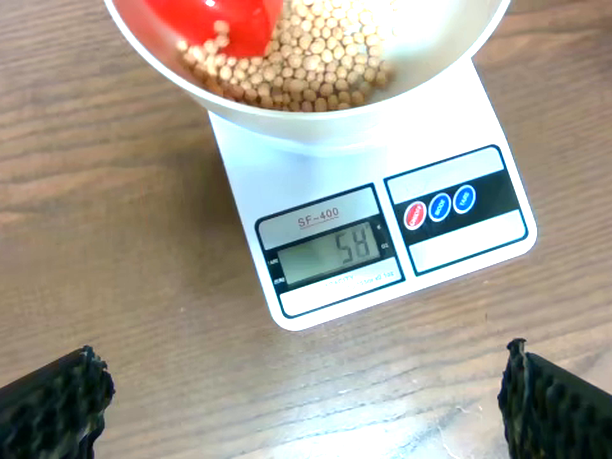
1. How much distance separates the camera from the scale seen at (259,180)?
about 223 mm
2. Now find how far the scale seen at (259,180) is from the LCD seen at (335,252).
about 56 mm
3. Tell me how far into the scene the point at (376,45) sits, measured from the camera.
about 214 mm
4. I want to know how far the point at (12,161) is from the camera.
about 246 mm
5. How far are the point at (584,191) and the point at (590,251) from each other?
about 37 mm
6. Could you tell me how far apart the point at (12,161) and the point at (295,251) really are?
about 181 mm
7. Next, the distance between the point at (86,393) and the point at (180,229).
about 156 mm
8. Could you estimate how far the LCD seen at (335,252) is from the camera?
about 220 mm
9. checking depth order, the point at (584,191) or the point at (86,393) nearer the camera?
the point at (86,393)
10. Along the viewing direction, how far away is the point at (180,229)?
about 239 mm
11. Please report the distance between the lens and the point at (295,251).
about 219 mm
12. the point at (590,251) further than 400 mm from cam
no
